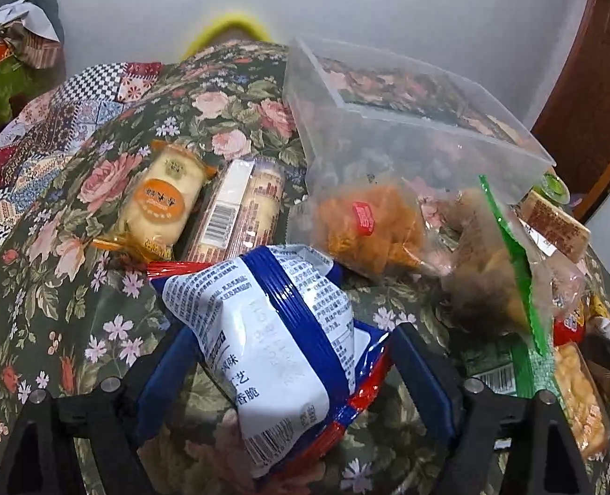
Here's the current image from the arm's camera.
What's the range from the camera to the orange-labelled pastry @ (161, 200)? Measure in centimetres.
I'd say 15.0 cm.
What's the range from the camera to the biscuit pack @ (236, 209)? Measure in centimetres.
I'd say 16.2 cm.
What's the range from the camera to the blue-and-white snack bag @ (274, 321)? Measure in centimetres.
I'd say 9.4 cm.
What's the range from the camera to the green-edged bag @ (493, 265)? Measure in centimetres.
I'd say 10.8 cm.
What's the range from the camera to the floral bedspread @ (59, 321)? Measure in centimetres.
I'd say 12.1 cm.
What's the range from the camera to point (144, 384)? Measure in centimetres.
I'd say 6.6 cm.
